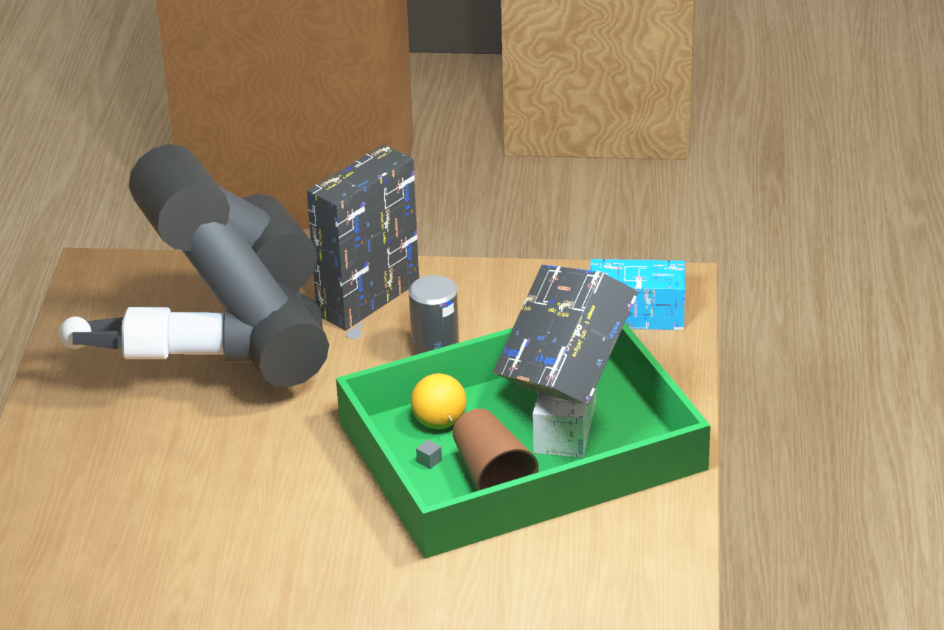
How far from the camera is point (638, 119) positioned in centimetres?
482.0

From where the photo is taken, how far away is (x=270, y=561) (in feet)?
9.81

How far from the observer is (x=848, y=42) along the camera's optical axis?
5234 millimetres

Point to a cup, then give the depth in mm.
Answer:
(491, 450), 3021 mm

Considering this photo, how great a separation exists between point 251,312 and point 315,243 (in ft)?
0.64

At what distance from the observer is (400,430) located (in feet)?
10.45

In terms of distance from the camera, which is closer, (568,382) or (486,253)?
(568,382)

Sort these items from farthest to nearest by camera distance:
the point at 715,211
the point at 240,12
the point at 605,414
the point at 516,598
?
the point at 715,211
the point at 240,12
the point at 605,414
the point at 516,598

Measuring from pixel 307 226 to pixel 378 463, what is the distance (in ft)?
5.50

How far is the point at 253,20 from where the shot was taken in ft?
14.53

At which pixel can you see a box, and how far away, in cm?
(653, 289), 331.4 cm

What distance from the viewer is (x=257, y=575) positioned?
2971mm

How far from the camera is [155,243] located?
468.1cm

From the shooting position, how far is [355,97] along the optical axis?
4.51 m

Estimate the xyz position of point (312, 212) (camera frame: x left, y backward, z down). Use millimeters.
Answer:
(220, -3290, -142)

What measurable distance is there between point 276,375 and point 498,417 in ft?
0.99

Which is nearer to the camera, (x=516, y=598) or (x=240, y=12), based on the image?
(x=516, y=598)

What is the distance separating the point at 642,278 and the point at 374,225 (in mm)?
381

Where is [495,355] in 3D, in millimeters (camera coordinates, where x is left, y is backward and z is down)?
(-32, -3246, 56)
